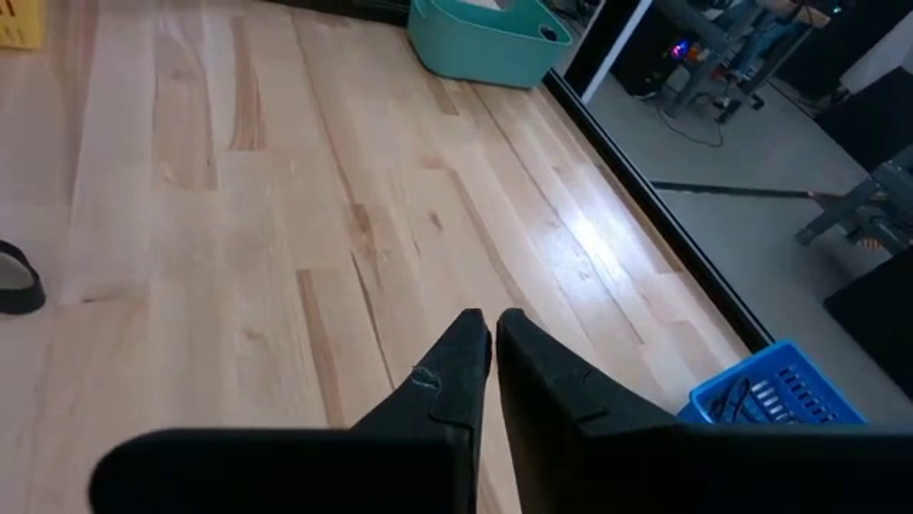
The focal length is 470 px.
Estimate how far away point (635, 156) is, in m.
2.597
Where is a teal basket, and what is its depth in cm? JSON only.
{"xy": [477, 43], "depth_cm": 55.5}
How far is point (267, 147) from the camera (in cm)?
39.8
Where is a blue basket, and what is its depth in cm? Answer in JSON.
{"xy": [772, 390], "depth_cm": 38.9}
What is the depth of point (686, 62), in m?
3.108
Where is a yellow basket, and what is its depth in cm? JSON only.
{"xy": [26, 40], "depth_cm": 36.7}
